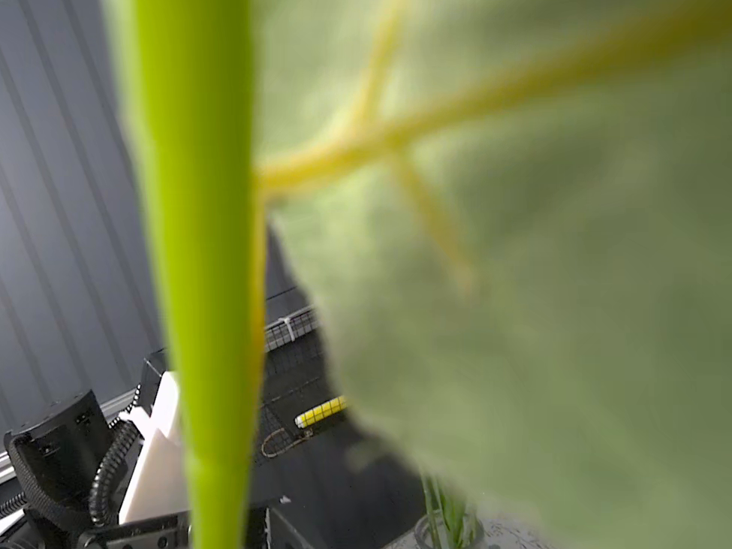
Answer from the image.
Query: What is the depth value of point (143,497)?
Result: Approximately 24.5 centimeters.
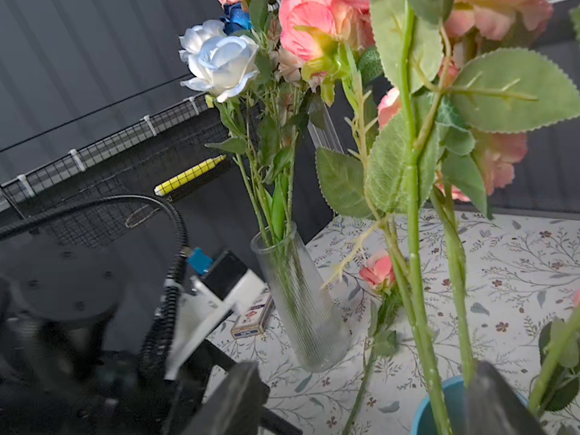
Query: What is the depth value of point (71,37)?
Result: Approximately 71.7 centimeters.
